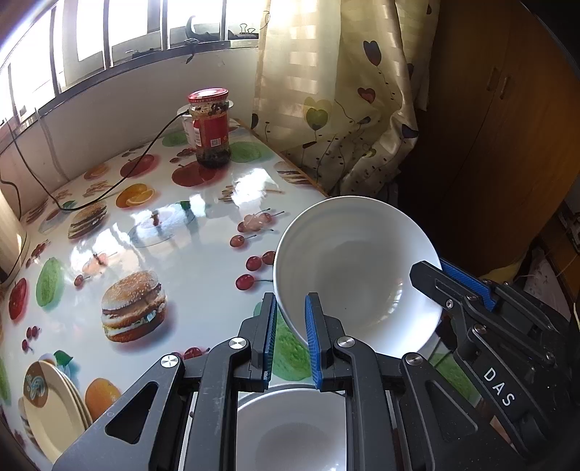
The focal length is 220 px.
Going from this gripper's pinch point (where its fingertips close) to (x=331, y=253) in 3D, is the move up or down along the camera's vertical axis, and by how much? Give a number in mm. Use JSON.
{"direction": "up", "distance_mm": 28}

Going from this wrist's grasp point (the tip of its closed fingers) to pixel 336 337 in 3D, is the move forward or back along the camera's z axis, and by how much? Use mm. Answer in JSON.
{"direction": "back", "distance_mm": 47}

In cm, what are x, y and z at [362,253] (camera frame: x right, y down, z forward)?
(5.5, 0.8, 15.8)

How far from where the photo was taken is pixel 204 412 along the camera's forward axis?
0.045 m

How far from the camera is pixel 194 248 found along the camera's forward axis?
0.258m

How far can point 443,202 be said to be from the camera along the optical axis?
71.4 cm

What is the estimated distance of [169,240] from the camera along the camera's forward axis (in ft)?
0.858

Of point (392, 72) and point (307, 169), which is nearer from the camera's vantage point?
point (392, 72)

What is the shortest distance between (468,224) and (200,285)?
902 millimetres

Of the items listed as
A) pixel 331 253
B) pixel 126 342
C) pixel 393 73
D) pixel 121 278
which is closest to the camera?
pixel 331 253

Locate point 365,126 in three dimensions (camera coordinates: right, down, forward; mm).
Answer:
(188, -286, 469)

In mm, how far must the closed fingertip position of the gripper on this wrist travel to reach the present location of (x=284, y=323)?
96

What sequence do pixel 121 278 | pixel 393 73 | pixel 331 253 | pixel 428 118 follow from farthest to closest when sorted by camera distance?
pixel 428 118 > pixel 393 73 > pixel 121 278 > pixel 331 253

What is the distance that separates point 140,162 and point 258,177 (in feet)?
0.902

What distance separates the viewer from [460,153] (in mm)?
576

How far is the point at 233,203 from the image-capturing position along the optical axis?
31.1 centimetres

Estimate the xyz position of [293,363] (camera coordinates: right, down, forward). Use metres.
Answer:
(0.004, 0.113, 0.189)

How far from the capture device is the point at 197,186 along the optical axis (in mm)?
330

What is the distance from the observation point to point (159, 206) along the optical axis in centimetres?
29.8

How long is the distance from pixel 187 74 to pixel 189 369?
1.868 feet

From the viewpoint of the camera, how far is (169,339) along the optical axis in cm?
18.8

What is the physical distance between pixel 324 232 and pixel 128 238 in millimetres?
273

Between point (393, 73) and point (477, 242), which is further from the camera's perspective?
point (477, 242)

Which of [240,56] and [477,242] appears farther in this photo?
[477,242]

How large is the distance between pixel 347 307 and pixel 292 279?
53 mm

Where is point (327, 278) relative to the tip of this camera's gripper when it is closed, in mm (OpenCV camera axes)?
(28, -10, 24)

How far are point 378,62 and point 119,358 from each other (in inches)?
25.49
